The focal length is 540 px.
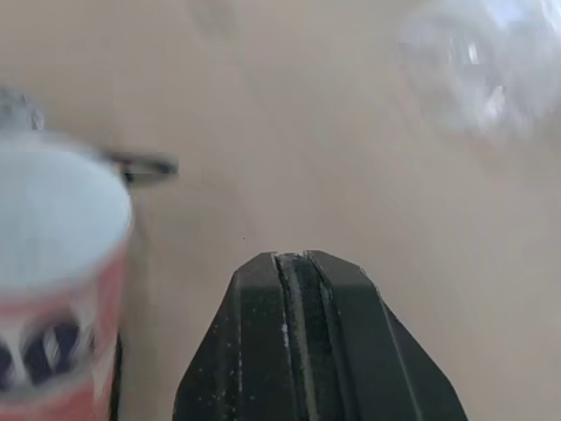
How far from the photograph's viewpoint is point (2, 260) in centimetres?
13.4

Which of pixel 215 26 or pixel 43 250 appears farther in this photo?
pixel 215 26

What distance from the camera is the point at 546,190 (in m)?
0.51

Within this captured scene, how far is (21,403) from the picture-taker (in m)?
0.16

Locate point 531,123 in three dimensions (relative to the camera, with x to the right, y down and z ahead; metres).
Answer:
(0.237, -0.082, 0.518)

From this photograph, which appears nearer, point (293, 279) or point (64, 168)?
point (293, 279)

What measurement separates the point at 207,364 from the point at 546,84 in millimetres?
552

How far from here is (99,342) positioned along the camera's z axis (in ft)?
0.54

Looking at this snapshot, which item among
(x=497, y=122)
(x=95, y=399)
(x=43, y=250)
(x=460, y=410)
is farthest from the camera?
(x=497, y=122)

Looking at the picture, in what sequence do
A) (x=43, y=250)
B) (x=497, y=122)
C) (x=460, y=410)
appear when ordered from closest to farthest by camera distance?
(x=460, y=410) < (x=43, y=250) < (x=497, y=122)

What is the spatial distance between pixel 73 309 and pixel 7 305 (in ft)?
0.06

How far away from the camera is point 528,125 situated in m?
0.52

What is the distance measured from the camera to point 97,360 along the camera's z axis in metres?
0.17

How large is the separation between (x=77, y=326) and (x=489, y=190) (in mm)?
417

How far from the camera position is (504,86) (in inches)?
21.23

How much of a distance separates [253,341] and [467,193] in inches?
17.34

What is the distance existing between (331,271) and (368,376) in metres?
0.02

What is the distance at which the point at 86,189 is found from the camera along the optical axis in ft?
0.50

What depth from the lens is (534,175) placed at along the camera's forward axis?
0.52 m

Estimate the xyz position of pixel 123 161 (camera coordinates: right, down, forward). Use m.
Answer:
(-0.102, -0.032, 0.343)

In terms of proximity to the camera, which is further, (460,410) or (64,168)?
(64,168)

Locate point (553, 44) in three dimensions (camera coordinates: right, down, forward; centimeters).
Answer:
(31.5, -19.2, 63.6)
